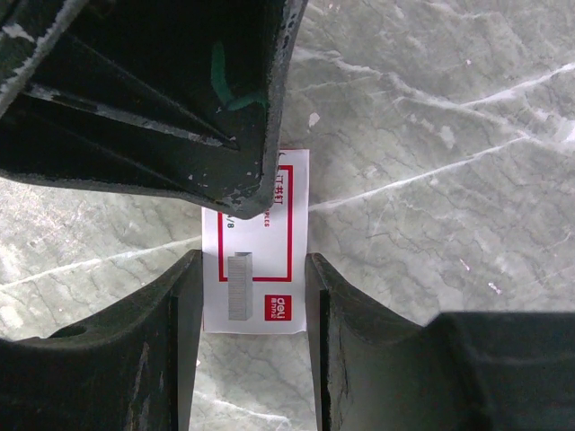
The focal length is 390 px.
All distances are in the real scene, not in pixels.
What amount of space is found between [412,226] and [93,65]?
0.129 m

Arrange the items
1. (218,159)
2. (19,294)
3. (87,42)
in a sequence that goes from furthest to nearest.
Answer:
(19,294) > (218,159) > (87,42)

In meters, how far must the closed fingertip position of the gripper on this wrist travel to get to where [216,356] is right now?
0.044

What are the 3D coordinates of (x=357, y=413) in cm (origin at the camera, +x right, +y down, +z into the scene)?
(1.2, 3.6, 7.1)

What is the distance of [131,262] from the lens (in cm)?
15.0

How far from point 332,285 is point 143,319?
0.049m

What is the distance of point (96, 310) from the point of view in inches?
5.93

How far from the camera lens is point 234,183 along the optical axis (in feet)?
0.348

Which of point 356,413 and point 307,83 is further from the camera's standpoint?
point 307,83

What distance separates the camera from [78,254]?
14.8 centimetres

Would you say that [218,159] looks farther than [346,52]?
No

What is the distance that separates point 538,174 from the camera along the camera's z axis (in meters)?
0.164

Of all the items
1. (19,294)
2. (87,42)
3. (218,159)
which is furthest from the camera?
(19,294)

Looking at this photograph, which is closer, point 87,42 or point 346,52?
point 87,42

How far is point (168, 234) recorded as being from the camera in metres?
0.150

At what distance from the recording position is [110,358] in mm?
63

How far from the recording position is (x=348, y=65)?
0.495 ft

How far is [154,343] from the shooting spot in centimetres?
8.6

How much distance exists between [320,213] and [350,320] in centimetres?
7.8

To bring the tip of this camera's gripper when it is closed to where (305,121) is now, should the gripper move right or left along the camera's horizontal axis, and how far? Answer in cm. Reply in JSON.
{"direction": "right", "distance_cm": 1.9}

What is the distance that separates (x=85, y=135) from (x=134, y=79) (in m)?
0.019

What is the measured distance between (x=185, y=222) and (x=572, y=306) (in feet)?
0.552

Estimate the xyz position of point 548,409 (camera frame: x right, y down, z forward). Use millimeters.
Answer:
(20, 15, 30)

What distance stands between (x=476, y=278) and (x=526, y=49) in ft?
0.309

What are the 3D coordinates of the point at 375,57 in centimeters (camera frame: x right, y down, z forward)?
(3.4, -6.1, 15.2)

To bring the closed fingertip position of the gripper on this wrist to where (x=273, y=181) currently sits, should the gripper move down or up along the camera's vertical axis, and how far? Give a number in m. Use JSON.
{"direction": "up", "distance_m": 0.027}

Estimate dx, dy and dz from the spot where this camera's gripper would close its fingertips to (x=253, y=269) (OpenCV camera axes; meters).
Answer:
(-0.001, 0.002, -0.005)
